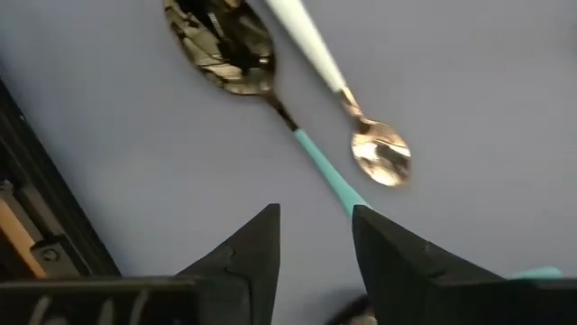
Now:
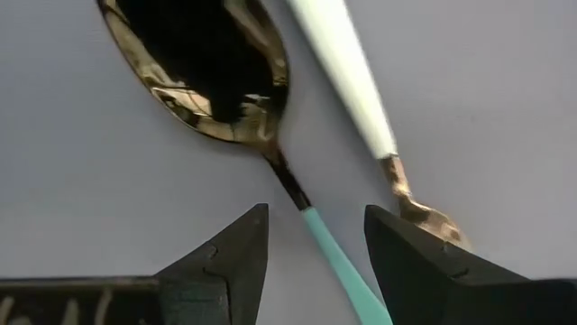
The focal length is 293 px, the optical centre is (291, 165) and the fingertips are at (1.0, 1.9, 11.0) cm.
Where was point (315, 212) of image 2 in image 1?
[302, 132]
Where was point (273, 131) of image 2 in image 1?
[270, 83]
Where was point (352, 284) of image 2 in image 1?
[335, 180]
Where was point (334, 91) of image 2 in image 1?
[302, 55]
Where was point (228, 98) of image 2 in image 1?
[242, 67]
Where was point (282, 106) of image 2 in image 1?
[273, 66]
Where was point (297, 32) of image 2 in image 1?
[276, 20]
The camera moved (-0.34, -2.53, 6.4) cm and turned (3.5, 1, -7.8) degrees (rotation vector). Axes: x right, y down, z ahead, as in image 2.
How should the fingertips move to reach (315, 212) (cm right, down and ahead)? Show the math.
In image 1: (302, 132)
Lens distortion: small
With the camera's turn undone = (302, 132) rotated by (-3.5, -1, 7.8) degrees = (300, 151)
Parallax in y = 151 - 212 = -61 px
Pixels from centre = 151 - 165 = -14 px
Depth = (focal length × move down - pixels from centre × move ahead) / parallax = (293 × (-2.53) - (-14) × 6.4) / (-61) = (-741.29 - (-89.6)) / (-61) = -651.69 / (-61) = 10.7 cm
Right of the camera = (x - centre x) × depth / focal length = (315 - 291) × 10.7 / 293 = 0.9 cm
Down from the camera = (y - centre y) × depth / focal length = (212 - 165) × 10.7 / 293 = 1.7 cm
Offset = (right, down, depth) - fingertips = (0.9, 1.7, 10.7) - (1.0, 1.9, 11.0) = (-0.1, -0.2, -0.3) cm
Between the fingers? yes
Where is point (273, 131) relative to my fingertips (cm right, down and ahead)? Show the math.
In image 1: (270, 83)
Lens distortion: small
With the camera's turn undone = (270, 83) rotated by (-3.5, -1, 7.8) degrees = (275, 99)
Parallax in y = 99 - 131 = -32 px
Pixels from centre = 99 - 165 = -66 px
Depth = (focal length × move down - pixels from centre × move ahead) / parallax = (293 × (-2.53) - (-66) × 6.4) / (-32) = (-741.29 - (-422.4)) / (-32) = -318.89 / (-32) = 10.0 cm
Right of the camera = (x - centre x) × depth / focal length = (273 - 291) × 10.0 / 293 = -0.6 cm
Down from the camera = (y - centre y) × depth / focal length = (131 - 165) × 10.0 / 293 = -1.2 cm
Offset = (right, down, depth) - fingertips = (-0.6, -1.2, 10.0) - (1.0, 1.9, 11.0) = (-1.6, -3.1, -1.0) cm
Between the fingers? no
